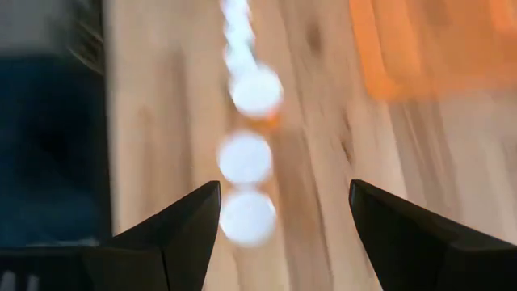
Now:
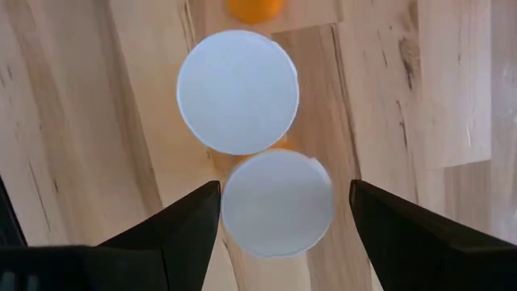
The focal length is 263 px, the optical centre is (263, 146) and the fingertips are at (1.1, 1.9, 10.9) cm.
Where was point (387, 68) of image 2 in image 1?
[334, 152]
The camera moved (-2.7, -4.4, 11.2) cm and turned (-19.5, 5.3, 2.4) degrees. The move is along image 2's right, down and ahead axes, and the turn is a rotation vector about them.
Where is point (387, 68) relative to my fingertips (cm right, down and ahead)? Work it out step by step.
Match in image 1: (334, 152)
Lens distortion: small
Without the rotation = (334, 152) rotated by (19.5, -5.3, -2.4) degrees = (310, 58)
Disparity in x = 310 - 387 = -77 px
Pixels from centre = 310 - 263 = 47 px
Depth = (focal length * move right - pixels from centre * move ahead) / disparity = (263 * (-2.7) - 47 * 11.2) / (-77) = (-710.1 - 526.4) / (-77) = -1236.5 / (-77) = 16.1 cm
Right of the camera = (x - centre x) * depth / focal length = (387 - 263) * 16.1 / 263 = 7.6 cm
Down from the camera = (y - centre y) * depth / focal length = (68 - 146) * 16.1 / 263 = -4.8 cm
Offset = (right, down, depth) - fingertips = (7.6, -4.8, 16.1) - (1.1, 1.9, 10.9) = (6.5, -6.7, 5.2) cm
Between the fingers? no
